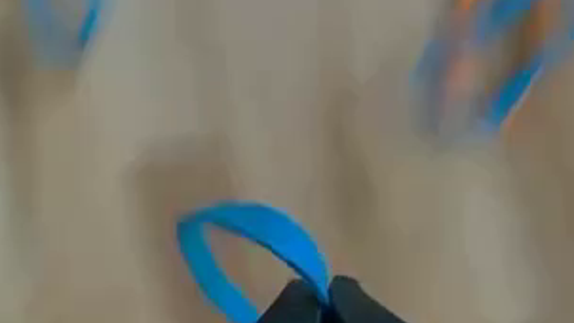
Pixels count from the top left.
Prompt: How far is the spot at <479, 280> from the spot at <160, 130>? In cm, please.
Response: 13.1

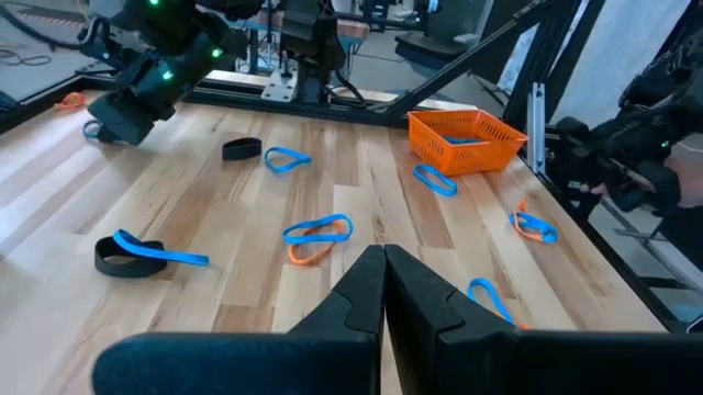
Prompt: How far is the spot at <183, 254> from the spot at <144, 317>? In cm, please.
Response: 5.6

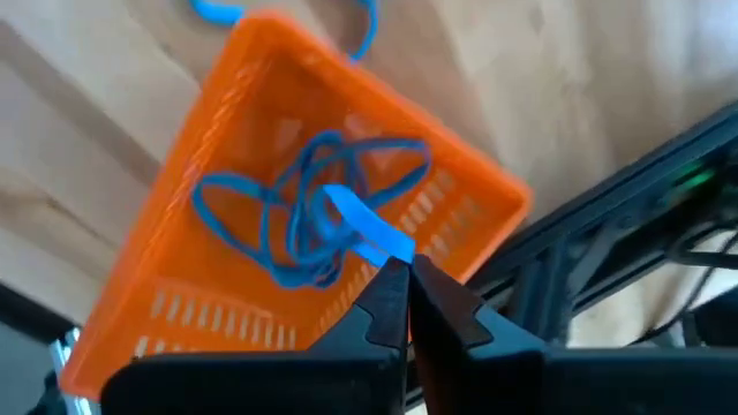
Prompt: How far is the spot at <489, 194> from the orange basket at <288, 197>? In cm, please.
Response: 8.9

